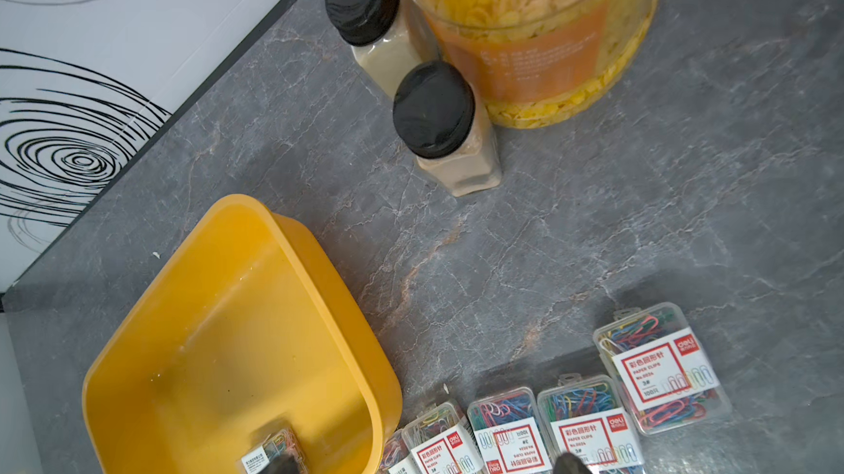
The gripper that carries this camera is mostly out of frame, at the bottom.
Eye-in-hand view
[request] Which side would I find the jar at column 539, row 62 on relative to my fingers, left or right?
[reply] right
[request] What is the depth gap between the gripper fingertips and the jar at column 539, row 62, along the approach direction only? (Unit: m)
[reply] about 0.132 m
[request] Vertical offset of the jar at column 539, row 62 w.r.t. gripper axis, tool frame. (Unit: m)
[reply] up 0.109 m
